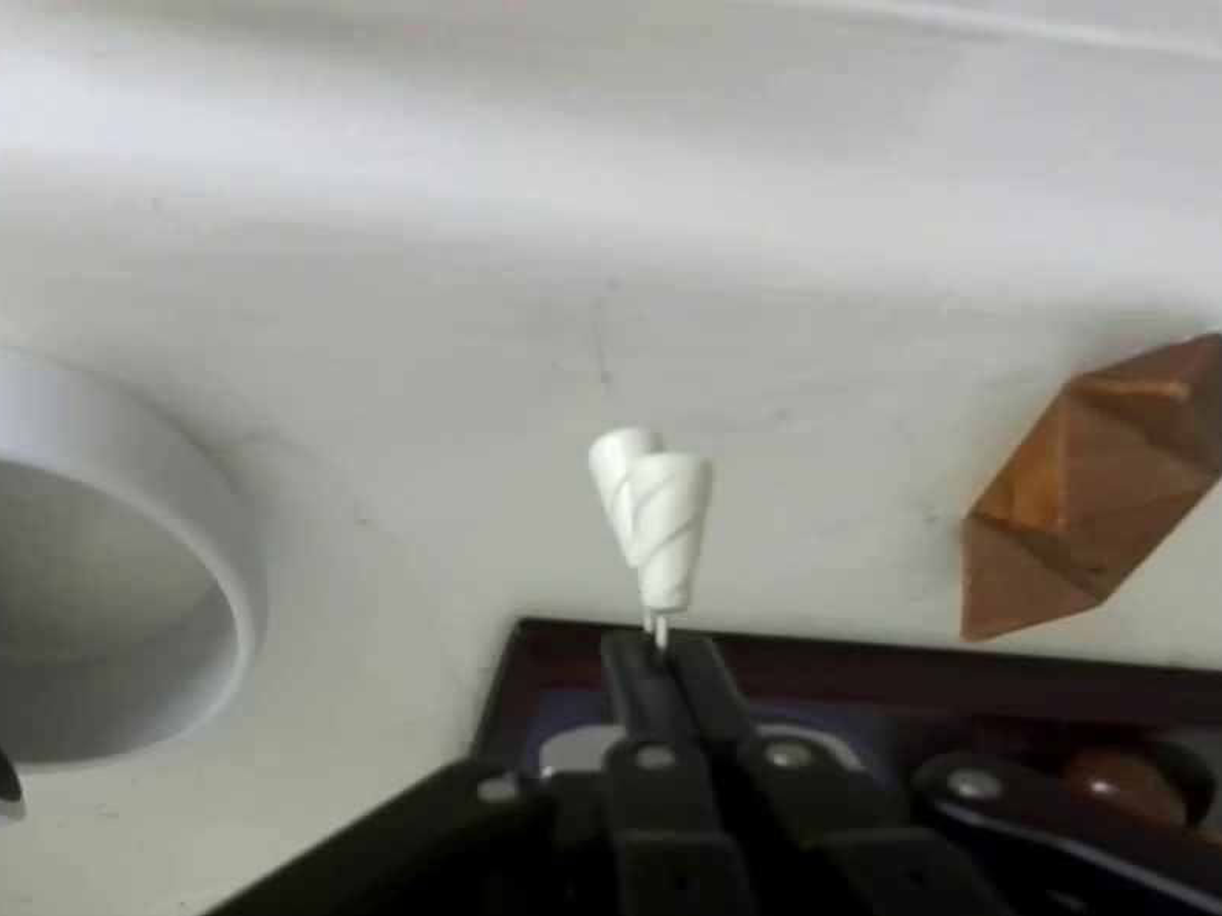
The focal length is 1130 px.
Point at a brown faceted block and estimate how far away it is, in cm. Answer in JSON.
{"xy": [1102, 481], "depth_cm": 19.8}
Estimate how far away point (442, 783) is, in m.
0.12
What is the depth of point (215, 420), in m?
0.20
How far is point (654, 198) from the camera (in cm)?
17.6
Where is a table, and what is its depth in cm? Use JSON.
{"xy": [390, 464], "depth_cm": 20.5}
